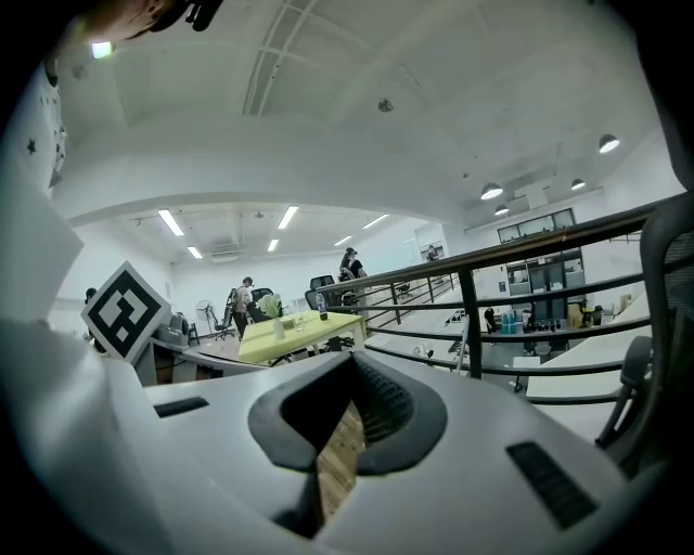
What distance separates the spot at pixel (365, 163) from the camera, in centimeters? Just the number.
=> 248.2
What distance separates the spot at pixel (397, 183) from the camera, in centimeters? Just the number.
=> 298.8
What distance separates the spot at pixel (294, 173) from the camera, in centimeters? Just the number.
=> 187.2
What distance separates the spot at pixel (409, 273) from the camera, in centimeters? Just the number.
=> 91.4
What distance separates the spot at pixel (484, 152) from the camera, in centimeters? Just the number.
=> 255.3
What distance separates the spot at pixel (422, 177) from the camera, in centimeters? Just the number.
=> 336.1
